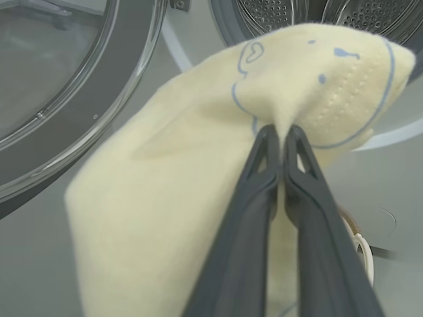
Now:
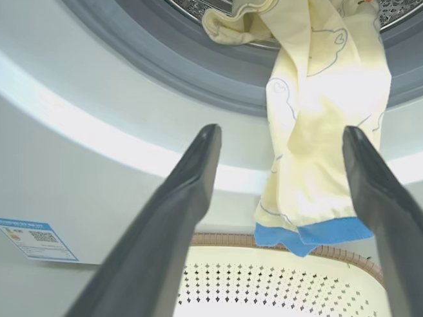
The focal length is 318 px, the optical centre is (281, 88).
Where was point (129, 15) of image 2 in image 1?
[243, 37]
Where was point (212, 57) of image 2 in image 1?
hidden
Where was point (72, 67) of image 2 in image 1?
[206, 56]
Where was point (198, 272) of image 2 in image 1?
hidden
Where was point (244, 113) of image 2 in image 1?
hidden
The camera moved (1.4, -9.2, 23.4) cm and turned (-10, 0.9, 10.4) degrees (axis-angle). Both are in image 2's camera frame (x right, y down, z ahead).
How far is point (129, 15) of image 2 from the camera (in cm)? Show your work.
In image 1: (243, 37)
Lens distortion: small
With the camera's turn undone = (243, 37) rotated by (10, -0.9, -10.4) degrees = (222, -13)
Parallax in x = 222 − 129 = 93 px
Pixels from centre = 222 − 281 = -59 px
Depth = (focal length × move right − pixels from centre × move ahead) / parallax = (318 × 1.4 − (-59) × 23.4) / 93 = (445.2 − (-1380.6)) / 93 = 1825.8 / 93 = 19.6 cm
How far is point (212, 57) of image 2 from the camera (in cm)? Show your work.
In image 1: hidden, so can't triangulate
Depth ≈ 24.3 cm
